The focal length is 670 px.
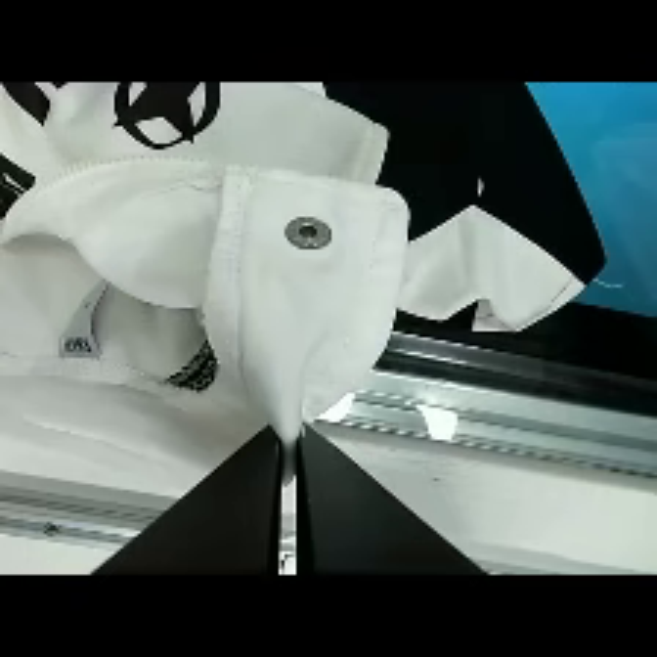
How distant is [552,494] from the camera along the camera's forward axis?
428 mm

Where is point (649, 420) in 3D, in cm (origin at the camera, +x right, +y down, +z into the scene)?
(22.1, 3.4, 40.9)

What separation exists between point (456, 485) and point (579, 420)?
0.275ft

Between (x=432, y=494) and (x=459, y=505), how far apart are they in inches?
0.78

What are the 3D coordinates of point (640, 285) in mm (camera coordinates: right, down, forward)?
(191, -42, 363)

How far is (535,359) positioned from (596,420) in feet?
0.196

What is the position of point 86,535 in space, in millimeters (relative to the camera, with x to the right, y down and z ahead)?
(-130, 111, 439)

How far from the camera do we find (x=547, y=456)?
418mm

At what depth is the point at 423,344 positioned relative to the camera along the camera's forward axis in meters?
0.387

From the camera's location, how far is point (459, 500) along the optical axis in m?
0.428

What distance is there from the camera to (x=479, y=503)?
1.409 ft

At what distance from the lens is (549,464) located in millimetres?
420

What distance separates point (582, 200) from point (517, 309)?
0.203 ft

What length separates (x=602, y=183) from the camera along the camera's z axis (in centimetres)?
33.5

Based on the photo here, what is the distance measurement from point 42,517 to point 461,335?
28.6cm

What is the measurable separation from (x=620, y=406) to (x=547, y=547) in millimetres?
106

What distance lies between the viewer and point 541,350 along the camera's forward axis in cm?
39.0

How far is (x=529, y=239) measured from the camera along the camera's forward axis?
1.120 feet
